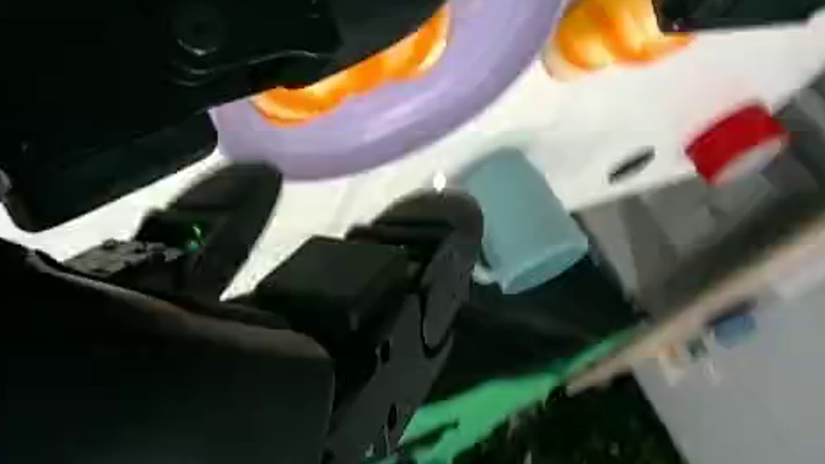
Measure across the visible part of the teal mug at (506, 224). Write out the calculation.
Actual size ≈ 11.8 cm
Endpoints: (467, 169), (546, 280)
Apparent size = sqrt((546 - 467)^2 + (280 - 169)^2) = 136 px
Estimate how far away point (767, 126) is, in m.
0.681
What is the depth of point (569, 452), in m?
3.707
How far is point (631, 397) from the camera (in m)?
3.514
